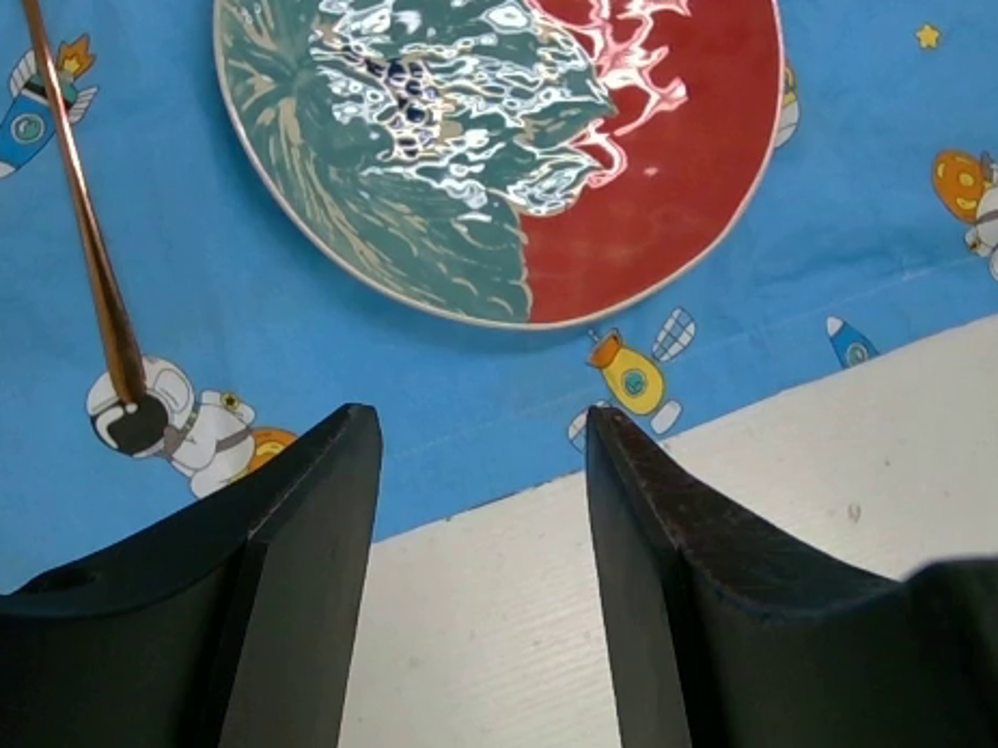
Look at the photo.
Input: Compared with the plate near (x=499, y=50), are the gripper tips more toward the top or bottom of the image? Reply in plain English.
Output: The gripper tips are closer to the bottom edge than the plate near (x=499, y=50).
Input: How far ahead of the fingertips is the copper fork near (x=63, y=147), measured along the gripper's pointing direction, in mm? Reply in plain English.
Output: Along the gripper's pointing direction, the copper fork near (x=63, y=147) lies ahead of the fingertips by 155 millimetres.
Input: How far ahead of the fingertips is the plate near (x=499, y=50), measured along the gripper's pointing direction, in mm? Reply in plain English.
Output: Along the gripper's pointing direction, the plate near (x=499, y=50) lies ahead of the fingertips by 206 millimetres.
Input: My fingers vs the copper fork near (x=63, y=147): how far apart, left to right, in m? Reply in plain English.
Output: To be in line with the copper fork near (x=63, y=147), the fingertips should slide 0.151 metres to the left.
